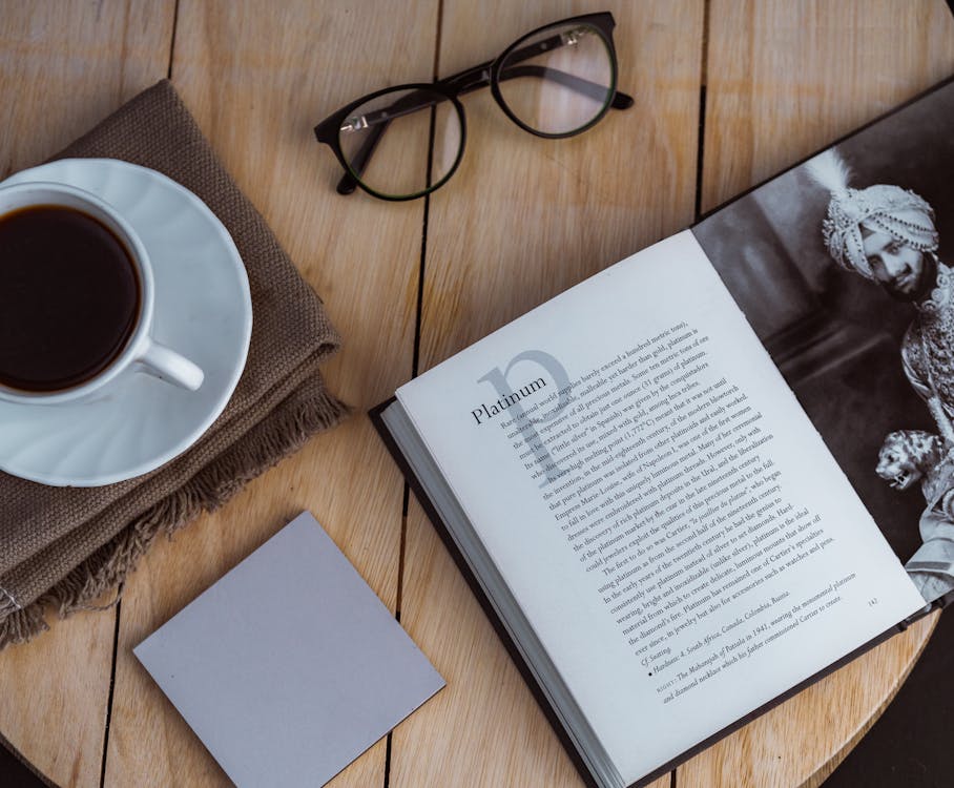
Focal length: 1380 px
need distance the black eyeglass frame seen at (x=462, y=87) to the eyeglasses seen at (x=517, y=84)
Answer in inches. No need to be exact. Approximately 1 in.
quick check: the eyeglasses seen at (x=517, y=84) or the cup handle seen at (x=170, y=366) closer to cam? The cup handle is nearer the lens.
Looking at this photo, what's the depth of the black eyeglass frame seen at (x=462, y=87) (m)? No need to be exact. Looks like 0.63 m.
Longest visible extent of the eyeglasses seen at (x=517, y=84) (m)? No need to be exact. Looks like 0.14 m.
